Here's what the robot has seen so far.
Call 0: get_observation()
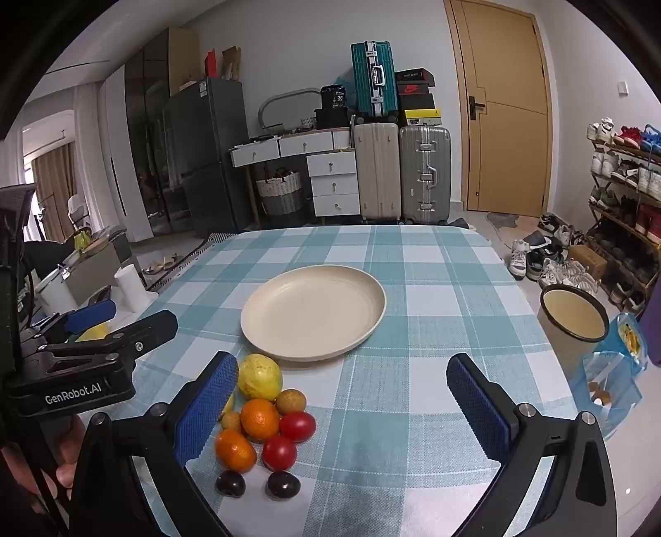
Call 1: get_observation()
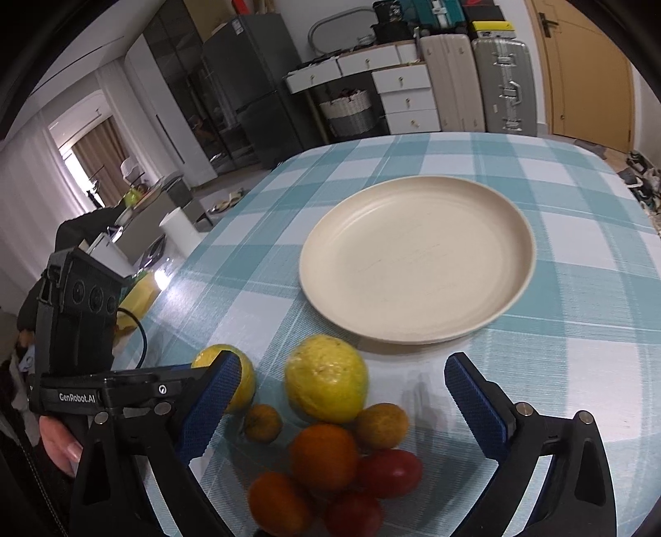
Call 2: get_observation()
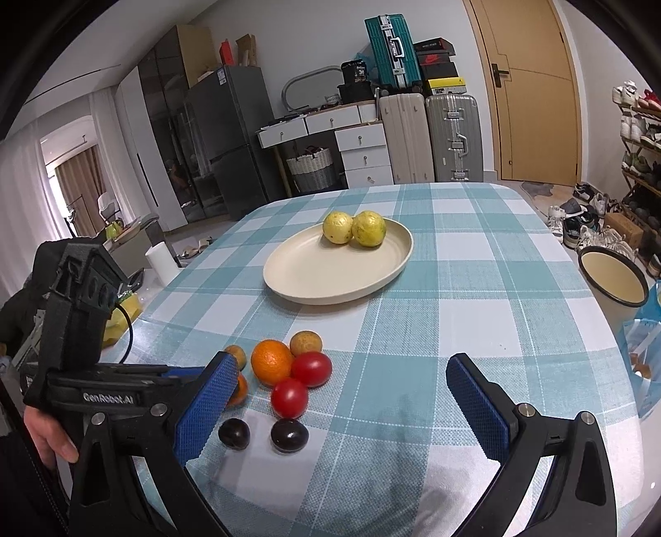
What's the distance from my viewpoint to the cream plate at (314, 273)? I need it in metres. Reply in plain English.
Approximately 0.332 m.
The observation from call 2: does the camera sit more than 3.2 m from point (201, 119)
no
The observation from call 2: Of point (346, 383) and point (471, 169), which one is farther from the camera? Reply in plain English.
point (471, 169)
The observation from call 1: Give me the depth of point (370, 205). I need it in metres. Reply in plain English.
About 0.267 m from the camera.
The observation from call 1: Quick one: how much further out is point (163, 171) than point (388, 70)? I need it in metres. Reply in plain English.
About 1.289 m.
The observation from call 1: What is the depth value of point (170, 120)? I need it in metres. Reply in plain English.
Estimated at 1.899 m.
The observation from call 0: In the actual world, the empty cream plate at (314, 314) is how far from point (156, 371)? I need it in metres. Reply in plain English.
Best guess: 0.250 m.
